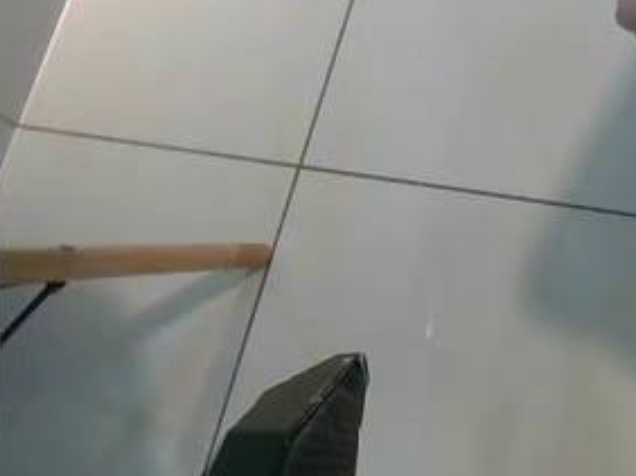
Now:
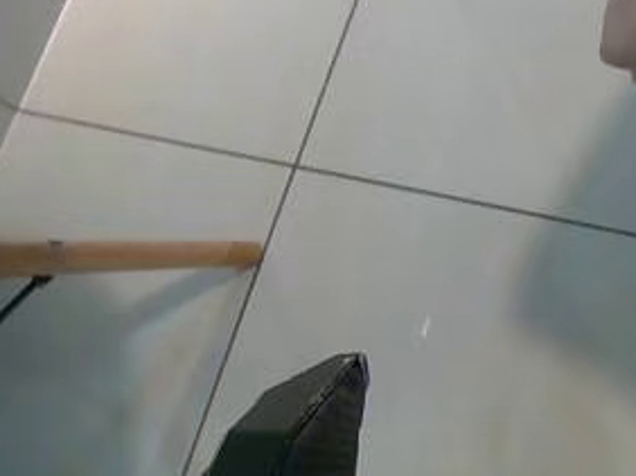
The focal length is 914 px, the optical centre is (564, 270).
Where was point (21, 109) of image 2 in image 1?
[20, 124]
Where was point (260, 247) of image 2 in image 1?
[268, 247]
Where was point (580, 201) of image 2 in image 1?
[586, 186]
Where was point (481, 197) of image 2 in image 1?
[488, 186]
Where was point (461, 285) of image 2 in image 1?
[472, 275]
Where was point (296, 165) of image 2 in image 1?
[300, 165]
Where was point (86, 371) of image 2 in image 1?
[99, 380]
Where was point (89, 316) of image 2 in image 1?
[99, 326]
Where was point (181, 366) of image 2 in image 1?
[195, 370]
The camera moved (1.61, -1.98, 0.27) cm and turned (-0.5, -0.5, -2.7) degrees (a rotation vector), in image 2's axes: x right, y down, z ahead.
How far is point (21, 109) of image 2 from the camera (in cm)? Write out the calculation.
Match in image 1: (20, 124)
Lens distortion: too large to triangulate
Estimated depth ~ 97.1 cm
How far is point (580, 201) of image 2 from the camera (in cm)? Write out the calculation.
Match in image 1: (586, 186)
Lens distortion: small
Corrected for the turn = (586, 186) rotated by (0.5, 0.5, 2.7) degrees = (598, 179)
Parallax in y = 179 - 201 = -22 px
Pixels from centre = 179 - 270 = -91 px
Depth = (focal length * move down - pixels from centre * move ahead) / parallax = (914 * (-1.98) - (-91) * 0.27) / (-22) = (-1809.72 - (-24.57)) / (-22) = -1785.15 / (-22) = 81.1 cm
